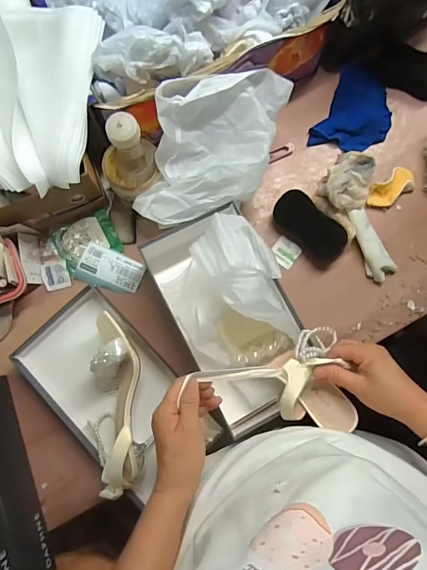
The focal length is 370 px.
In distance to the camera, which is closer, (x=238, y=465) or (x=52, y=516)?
(x=238, y=465)

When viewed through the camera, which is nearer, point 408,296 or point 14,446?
point 14,446

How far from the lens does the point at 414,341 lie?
127.8 cm

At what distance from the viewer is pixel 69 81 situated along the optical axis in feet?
1.643

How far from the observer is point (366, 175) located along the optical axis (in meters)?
0.616

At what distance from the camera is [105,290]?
0.606 m

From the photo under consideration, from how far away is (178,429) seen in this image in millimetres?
401

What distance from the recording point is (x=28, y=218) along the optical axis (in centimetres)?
56.0

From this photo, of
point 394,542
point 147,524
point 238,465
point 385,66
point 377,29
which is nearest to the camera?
point 394,542

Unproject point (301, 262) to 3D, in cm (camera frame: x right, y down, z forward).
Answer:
(14.9, -3.8, 63.3)

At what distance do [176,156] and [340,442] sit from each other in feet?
1.403

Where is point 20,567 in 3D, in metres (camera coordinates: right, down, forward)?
(-0.238, 0.348, 0.459)

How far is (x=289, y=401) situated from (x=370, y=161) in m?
0.420

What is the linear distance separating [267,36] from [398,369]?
0.487 meters

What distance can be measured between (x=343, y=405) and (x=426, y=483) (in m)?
0.114

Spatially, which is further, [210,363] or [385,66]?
[385,66]

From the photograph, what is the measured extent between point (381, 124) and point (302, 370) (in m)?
0.462

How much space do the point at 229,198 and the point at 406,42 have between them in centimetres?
45.7

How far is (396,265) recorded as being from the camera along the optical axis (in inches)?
24.35

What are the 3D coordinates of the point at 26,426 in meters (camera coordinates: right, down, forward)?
(-0.290, 0.220, 0.577)

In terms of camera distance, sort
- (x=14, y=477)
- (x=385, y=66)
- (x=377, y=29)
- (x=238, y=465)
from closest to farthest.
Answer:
1. (x=238, y=465)
2. (x=14, y=477)
3. (x=377, y=29)
4. (x=385, y=66)

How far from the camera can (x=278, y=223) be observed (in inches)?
24.42

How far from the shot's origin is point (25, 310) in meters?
0.609
